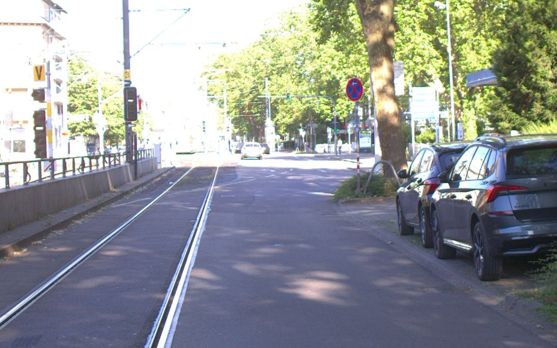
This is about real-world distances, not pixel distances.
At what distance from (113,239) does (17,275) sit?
582 centimetres

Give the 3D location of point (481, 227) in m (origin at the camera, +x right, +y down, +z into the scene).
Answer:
(2.23, 0.58, 14.84)

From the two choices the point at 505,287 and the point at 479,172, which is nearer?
the point at 505,287

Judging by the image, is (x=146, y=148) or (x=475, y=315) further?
(x=146, y=148)

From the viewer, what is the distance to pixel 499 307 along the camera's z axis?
12.0 metres

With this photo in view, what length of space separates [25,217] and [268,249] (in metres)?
5.64

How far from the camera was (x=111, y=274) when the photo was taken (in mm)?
14989

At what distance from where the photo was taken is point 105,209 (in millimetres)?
28574

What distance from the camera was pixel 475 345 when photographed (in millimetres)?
9806

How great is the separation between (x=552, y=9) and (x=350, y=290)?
3298cm

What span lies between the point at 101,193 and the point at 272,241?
15415 millimetres

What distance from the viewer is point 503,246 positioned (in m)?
14.3

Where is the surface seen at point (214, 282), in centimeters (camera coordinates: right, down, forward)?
(-67, 113, 1405)

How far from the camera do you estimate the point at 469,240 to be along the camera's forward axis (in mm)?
15697

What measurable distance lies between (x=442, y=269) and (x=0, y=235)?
7006mm

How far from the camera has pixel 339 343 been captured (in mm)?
9827

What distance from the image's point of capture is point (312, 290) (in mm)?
13400

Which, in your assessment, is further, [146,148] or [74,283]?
[146,148]

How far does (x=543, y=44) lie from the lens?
43298 millimetres

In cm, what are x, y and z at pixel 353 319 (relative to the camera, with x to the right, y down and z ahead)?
(62, 120, 1119)

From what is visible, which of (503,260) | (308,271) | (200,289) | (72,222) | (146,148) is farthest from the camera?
(146,148)

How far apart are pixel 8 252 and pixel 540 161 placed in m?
7.20

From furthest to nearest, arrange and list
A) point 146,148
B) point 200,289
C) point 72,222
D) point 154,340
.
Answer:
1. point 146,148
2. point 72,222
3. point 200,289
4. point 154,340
